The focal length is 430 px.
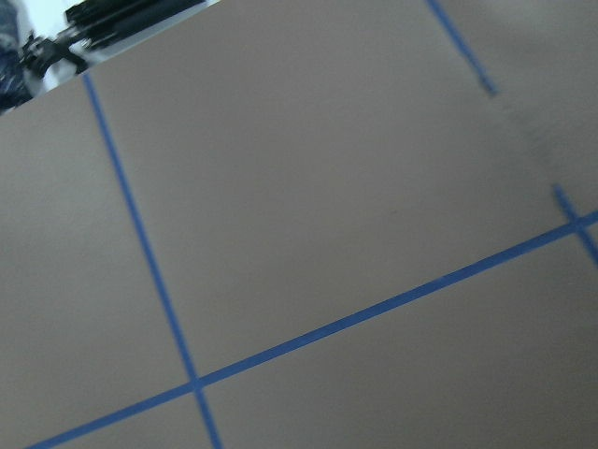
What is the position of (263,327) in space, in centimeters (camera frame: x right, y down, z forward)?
(-3.5, 9.8, 42.3)

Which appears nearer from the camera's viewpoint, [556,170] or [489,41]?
[556,170]

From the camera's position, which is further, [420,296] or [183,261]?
[183,261]

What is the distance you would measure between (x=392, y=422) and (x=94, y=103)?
460mm

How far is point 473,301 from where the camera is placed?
389 millimetres

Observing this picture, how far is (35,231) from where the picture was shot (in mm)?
488

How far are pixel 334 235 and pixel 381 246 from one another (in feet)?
0.150

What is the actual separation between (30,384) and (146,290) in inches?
6.56

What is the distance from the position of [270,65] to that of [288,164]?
110 mm

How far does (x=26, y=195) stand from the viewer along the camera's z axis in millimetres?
497

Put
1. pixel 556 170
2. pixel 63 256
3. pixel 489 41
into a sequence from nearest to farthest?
pixel 556 170 → pixel 489 41 → pixel 63 256

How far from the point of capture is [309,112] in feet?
1.451

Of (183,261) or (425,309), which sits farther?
(183,261)

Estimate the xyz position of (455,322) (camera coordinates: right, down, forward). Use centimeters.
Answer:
(14.0, 8.5, 38.9)

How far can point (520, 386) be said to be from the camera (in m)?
0.372

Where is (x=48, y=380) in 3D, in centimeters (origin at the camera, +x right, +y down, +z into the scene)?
(-26.8, 16.3, 46.1)

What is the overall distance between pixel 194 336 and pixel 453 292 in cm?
25.3

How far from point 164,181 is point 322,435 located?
0.299 m

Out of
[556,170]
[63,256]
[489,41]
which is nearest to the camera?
[556,170]

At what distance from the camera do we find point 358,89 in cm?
43.6

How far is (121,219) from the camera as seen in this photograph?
46.9 centimetres

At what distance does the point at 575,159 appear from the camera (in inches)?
15.23

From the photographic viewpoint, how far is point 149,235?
460 millimetres
